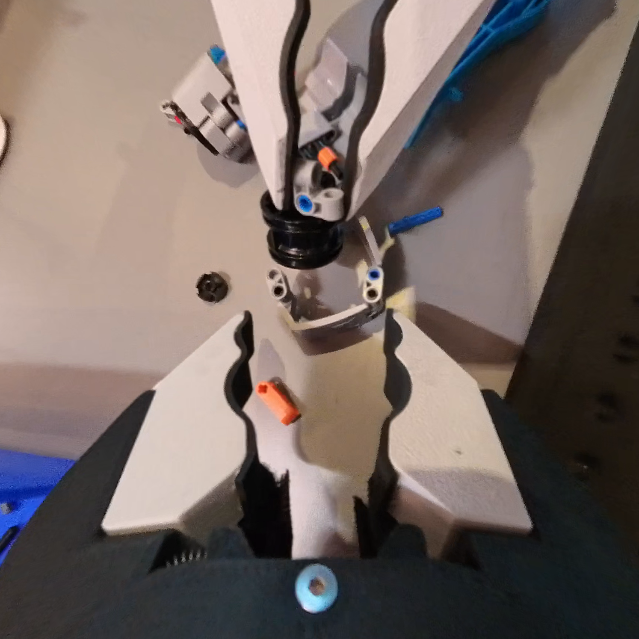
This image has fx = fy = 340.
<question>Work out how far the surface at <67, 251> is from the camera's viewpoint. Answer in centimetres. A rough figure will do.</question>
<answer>It's 21 centimetres away.</answer>
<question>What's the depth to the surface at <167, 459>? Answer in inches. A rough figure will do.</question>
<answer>The surface at <167, 459> sits about 3 inches away.</answer>
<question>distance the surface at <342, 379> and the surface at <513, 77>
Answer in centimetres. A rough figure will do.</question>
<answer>Straight line: 16 centimetres.</answer>
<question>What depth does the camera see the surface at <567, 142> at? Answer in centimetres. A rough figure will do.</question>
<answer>Its depth is about 16 centimetres.</answer>
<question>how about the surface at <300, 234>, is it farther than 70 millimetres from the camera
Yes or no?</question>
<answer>yes</answer>
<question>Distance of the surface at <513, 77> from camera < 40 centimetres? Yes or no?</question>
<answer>yes</answer>
